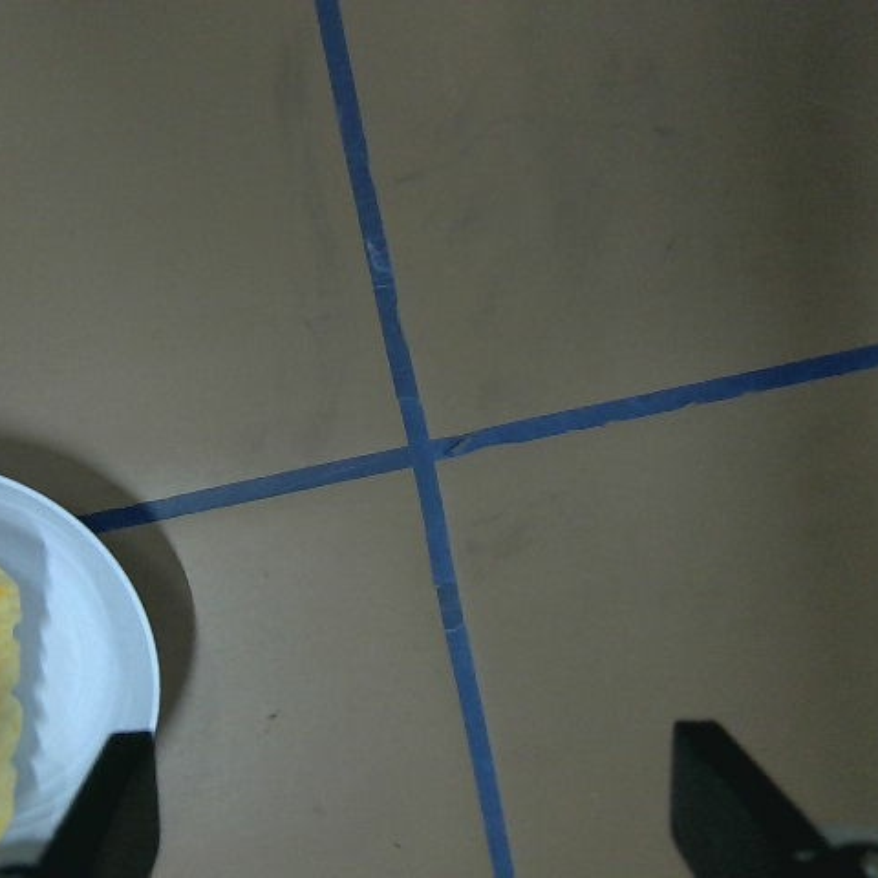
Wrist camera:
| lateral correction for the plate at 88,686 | Left |
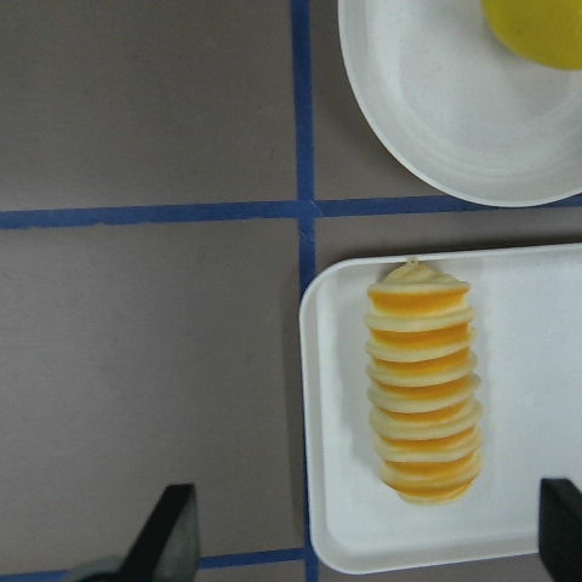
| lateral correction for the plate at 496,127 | Right |
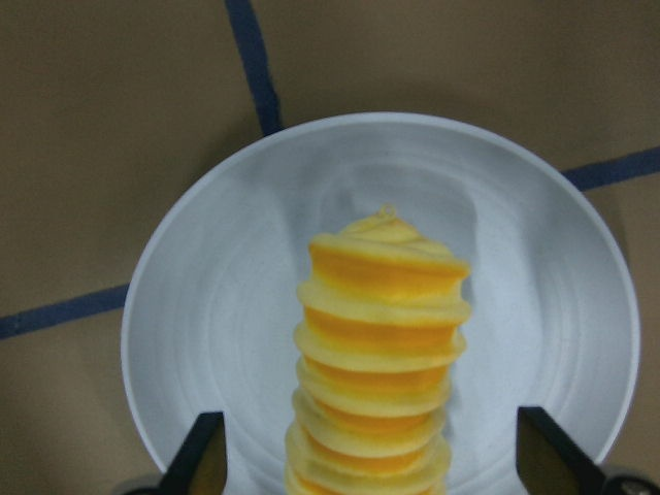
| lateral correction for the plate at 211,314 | Left |
